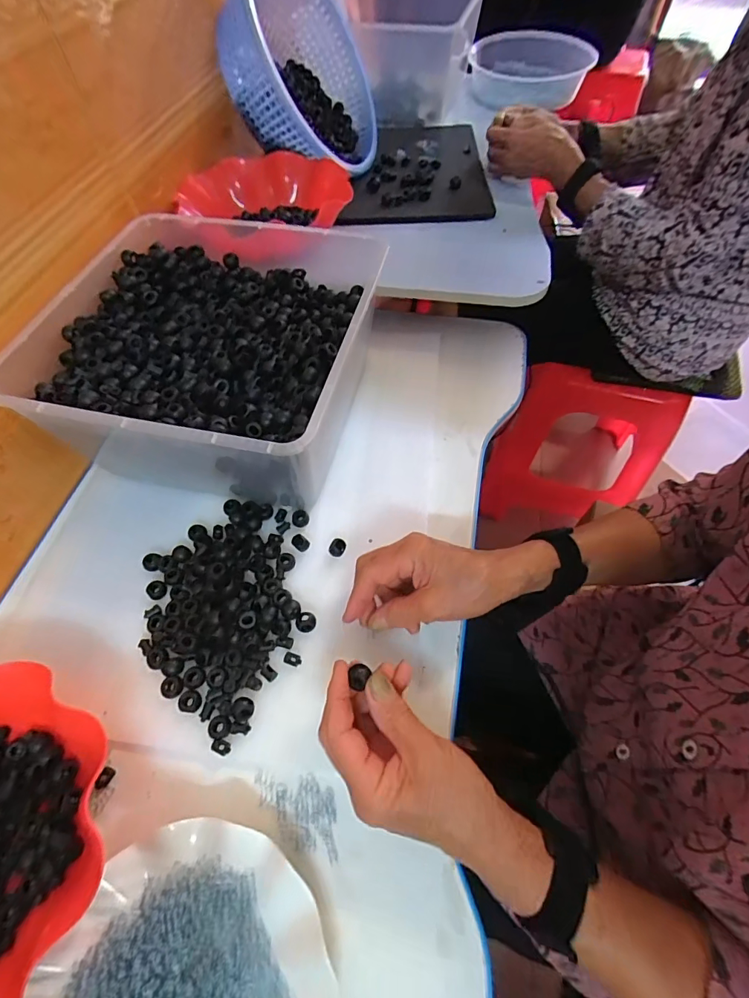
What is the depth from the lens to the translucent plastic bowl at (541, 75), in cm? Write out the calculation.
Opposite edges: (468, 66), (596, 66)
Real span across the view ≈ 25.5 cm
Span in the image = 596 - 468 = 128 px
Focal length ≈ 430 px
Depth = focal length * real span / span in the image = 430 * 25.5 / 128 = 85.7 cm
